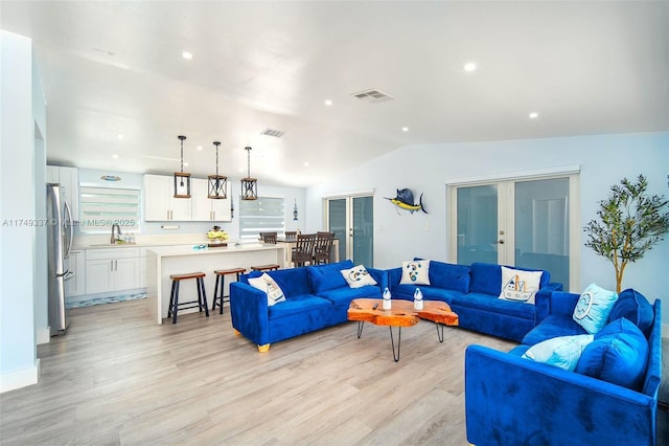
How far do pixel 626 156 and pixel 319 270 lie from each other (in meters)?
4.13

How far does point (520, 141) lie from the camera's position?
187 inches

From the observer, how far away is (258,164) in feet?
21.6

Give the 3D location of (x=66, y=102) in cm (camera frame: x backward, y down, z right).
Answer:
(-358, -138, -306)

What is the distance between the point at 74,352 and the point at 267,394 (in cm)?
232

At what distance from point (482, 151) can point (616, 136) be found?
1.65m

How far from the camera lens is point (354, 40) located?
93.0 inches

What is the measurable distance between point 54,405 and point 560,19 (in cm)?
439

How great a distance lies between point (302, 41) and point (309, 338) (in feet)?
9.82

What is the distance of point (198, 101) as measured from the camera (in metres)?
3.71

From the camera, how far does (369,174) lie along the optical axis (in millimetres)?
7086

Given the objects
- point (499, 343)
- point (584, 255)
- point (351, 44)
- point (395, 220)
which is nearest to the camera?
point (351, 44)

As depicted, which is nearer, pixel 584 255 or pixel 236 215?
pixel 584 255

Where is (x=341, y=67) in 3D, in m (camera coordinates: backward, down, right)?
(-2.81, -1.39, 0.06)

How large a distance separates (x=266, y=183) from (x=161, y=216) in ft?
8.75

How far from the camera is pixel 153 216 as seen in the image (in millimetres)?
6250

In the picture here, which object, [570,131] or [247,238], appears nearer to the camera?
[570,131]

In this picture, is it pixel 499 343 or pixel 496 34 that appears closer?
pixel 496 34

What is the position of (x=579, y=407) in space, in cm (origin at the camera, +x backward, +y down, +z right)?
(-146, 86, 114)

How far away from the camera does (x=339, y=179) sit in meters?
7.92

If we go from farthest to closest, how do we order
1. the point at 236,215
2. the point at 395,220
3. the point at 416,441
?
the point at 236,215, the point at 395,220, the point at 416,441

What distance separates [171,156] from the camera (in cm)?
559

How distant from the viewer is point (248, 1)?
6.57 feet
